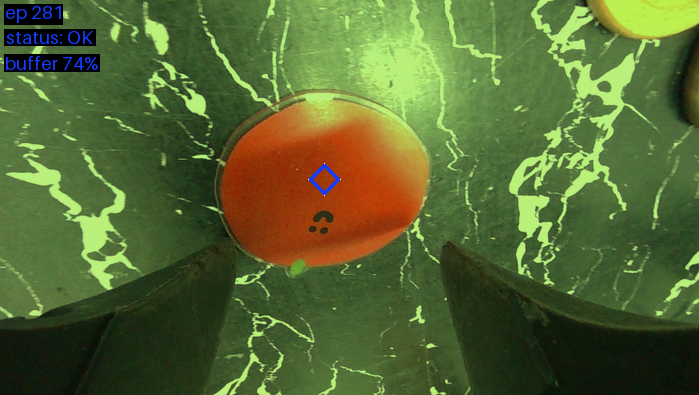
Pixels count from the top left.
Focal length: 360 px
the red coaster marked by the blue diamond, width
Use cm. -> 8.4
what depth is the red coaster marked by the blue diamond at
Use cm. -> 14.0
